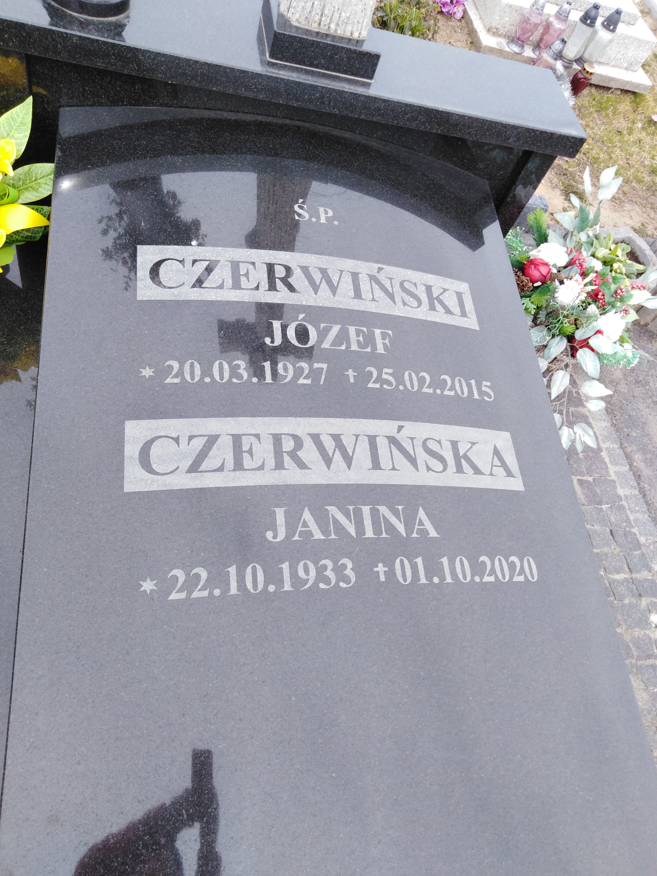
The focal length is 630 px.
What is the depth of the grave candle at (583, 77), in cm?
325.5
